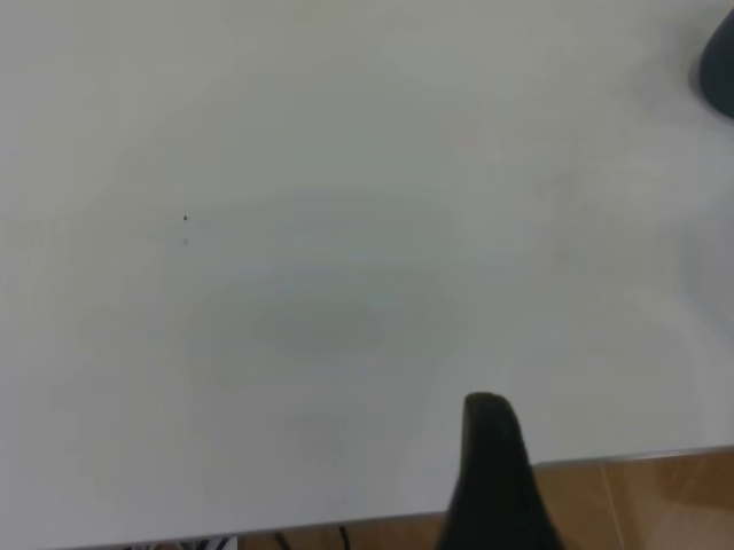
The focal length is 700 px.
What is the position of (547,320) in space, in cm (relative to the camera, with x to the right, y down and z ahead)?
(12.7, 2.7, 51.7)

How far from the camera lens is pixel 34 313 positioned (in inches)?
20.08

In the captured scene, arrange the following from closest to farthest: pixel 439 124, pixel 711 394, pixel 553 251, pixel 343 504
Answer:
pixel 343 504 < pixel 711 394 < pixel 553 251 < pixel 439 124

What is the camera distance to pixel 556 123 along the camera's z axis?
1.945 feet

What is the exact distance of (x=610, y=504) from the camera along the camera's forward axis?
1242mm

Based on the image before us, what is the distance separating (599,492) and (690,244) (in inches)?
32.40

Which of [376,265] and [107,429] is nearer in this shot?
[107,429]

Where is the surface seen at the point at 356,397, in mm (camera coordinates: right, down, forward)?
(-13, 79, 489)

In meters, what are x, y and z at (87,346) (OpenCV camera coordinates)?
(-0.203, 0.045, 0.500)

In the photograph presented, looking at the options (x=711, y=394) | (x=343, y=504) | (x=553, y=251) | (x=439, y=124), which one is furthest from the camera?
(x=439, y=124)

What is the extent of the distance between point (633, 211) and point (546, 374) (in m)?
0.16

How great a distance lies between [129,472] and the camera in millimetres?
465

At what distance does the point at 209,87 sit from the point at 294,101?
73 mm

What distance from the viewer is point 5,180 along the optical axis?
0.56m

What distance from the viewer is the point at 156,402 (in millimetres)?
484

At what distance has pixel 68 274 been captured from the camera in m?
0.52

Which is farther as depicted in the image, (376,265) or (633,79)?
(633,79)

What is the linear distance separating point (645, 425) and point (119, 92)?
488 millimetres

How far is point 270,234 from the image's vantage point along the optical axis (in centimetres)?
54.2

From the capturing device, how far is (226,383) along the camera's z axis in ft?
1.61

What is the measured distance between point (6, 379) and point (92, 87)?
0.841ft

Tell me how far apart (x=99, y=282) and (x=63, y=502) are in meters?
0.16

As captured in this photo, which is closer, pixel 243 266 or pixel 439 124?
pixel 243 266
